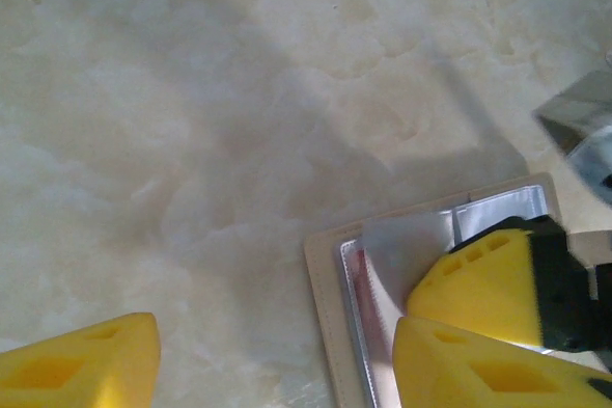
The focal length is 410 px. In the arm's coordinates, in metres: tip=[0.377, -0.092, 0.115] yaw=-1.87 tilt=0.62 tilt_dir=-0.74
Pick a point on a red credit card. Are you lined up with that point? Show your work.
Red credit card: pixel (362, 289)
Where the gripper would land if it went straight down: (213, 280)
Gap right in the image ≈ 0.075 m
Gap up in the image ≈ -0.006 m
Image right, in the arm's axes = (cos(yaw), sin(yaw)) = (cos(-1.87), sin(-1.87)) = (-0.295, -0.956)
Image up, in the arm's axes = (-sin(yaw), cos(yaw)) = (0.956, -0.295)
Move = gap right × image right + gap up × image up = 0.075 × (-0.295, -0.956) + (-0.006) × (0.956, -0.295) = (-0.028, -0.070) m
Target = tip + move = (0.377, -0.092) + (-0.028, -0.070) = (0.349, -0.162) m
Distance to move = √((-0.028)² + (-0.070)²) = 0.075 m
Lined up (within 0.02 m)? 0.075 ≥ 0.02, so no
